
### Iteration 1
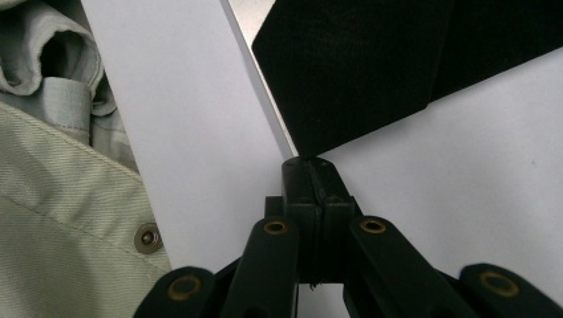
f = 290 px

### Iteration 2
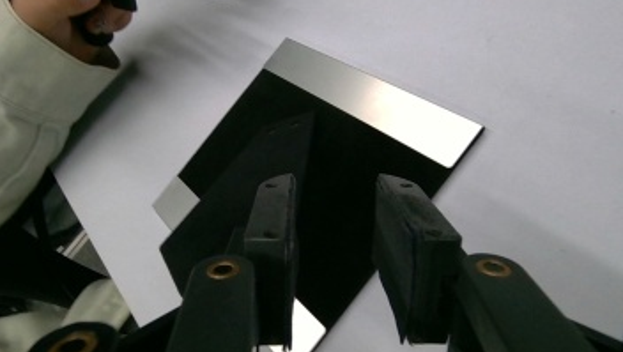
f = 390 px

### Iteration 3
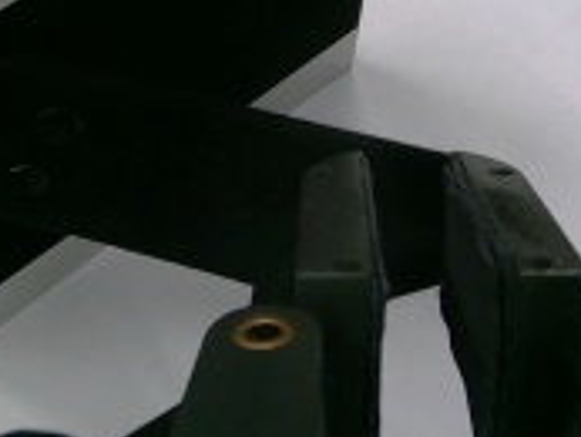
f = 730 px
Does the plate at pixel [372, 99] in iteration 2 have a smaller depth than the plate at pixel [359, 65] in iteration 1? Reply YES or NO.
NO
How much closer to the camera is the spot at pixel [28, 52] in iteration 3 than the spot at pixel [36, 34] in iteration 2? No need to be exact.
0.13 meters
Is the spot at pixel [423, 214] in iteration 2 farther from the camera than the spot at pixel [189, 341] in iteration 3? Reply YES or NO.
NO
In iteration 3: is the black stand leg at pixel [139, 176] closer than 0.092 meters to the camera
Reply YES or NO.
NO
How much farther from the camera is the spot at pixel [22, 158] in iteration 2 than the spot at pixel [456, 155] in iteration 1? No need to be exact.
0.21 meters
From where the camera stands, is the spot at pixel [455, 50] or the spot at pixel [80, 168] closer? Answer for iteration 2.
The spot at pixel [455, 50]
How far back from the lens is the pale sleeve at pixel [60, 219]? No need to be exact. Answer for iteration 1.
0.14 meters
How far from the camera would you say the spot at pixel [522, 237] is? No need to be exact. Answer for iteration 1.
0.10 meters
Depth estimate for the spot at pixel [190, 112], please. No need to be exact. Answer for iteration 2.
0.30 meters
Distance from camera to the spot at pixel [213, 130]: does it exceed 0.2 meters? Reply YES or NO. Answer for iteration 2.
YES
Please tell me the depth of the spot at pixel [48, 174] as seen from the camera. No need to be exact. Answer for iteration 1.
0.14 meters
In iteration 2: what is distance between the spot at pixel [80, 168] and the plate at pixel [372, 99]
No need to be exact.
0.26 meters
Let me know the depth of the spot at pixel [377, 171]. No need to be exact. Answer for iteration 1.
0.11 meters
